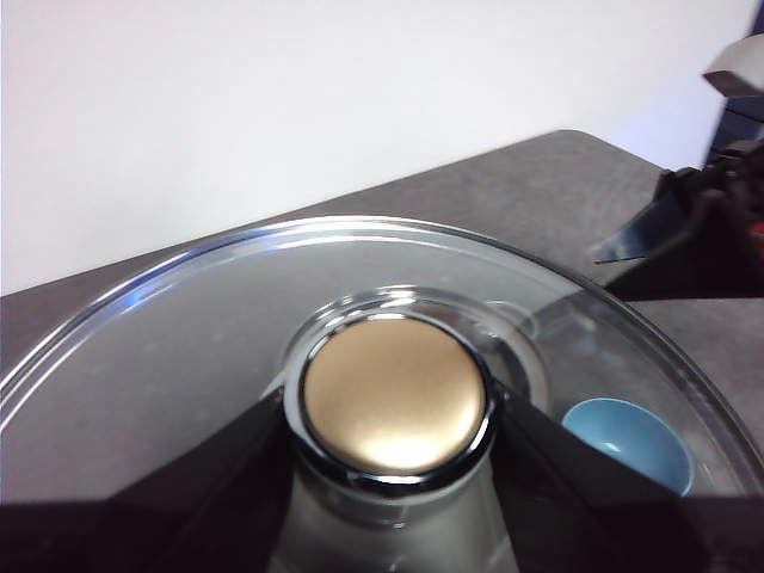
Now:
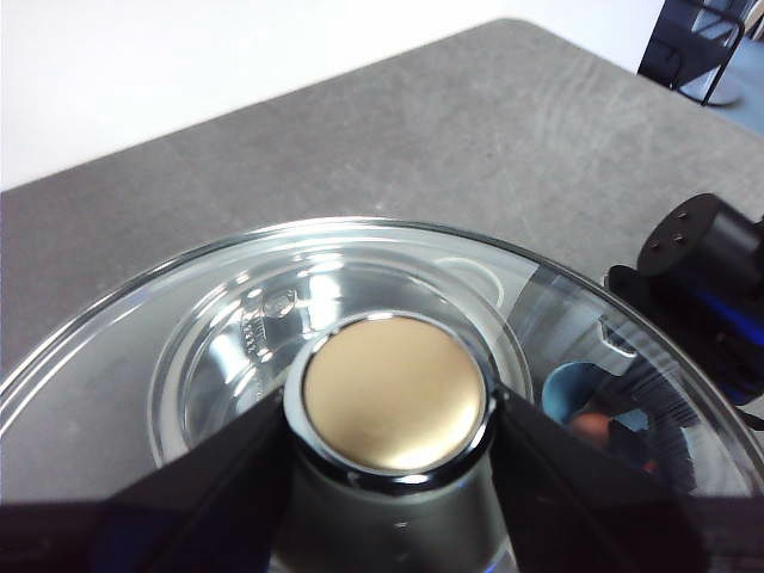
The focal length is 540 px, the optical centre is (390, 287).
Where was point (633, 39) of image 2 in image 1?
[688, 149]
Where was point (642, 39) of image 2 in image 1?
[698, 149]
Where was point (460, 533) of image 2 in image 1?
moved
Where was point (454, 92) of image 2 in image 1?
[514, 188]
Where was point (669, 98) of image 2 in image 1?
hidden
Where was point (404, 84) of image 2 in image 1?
[472, 180]
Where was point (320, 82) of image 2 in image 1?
[403, 178]
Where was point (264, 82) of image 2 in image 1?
[359, 177]
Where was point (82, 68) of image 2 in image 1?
[230, 163]
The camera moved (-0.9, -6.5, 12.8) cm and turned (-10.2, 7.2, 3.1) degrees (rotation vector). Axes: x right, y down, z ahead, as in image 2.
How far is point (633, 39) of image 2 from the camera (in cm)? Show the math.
Same point in image 1: (688, 149)
Lens distortion: small
With the camera's turn undone = (688, 149) rotated by (10.2, -7.2, -3.1) degrees = (610, 38)
Disparity in x = 610 - 633 = -23 px
Pixels from centre = 610 - 390 = 220 px
Depth = (focal length * move right - pixels from centre * move ahead) / disparity = (540 * (-0.9) - 220 * 12.8) / (-23) = (-486 - 2816) / (-23) = -3302 / (-23) = 143.6 cm
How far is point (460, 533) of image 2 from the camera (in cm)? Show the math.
Same point in image 1: it moved, so can't triangulate
Depth by eye: about 11.2 cm
